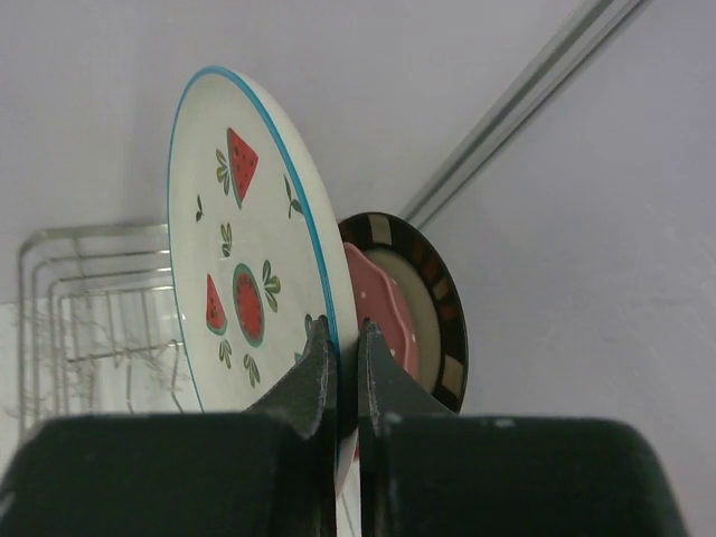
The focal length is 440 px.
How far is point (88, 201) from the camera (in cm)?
32.3
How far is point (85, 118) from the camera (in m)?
0.25
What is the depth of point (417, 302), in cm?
35.5
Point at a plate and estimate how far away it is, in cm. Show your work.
Location: (388, 241)
Endpoints: (373, 212), (466, 386)
Size in the image = sqrt((466 - 373)^2 + (386 - 212)^2) = 197 px
Physical size: about 16.5 cm
Depth = focal length * physical size / size in the image = 440 * 16.5 / 197 = 36.9 cm
